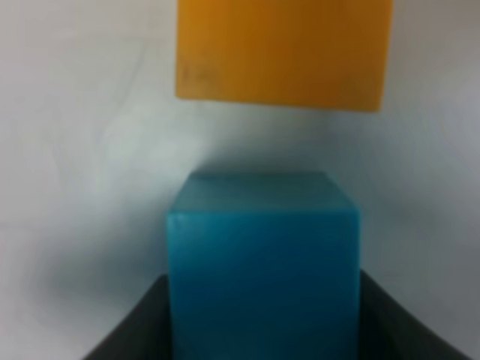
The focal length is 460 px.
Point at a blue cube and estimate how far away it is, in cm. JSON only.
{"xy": [262, 256], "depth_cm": 9.4}
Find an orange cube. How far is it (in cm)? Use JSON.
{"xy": [284, 52], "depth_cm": 9.7}
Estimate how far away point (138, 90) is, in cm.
11.9
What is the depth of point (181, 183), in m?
0.123
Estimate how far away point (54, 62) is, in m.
0.118
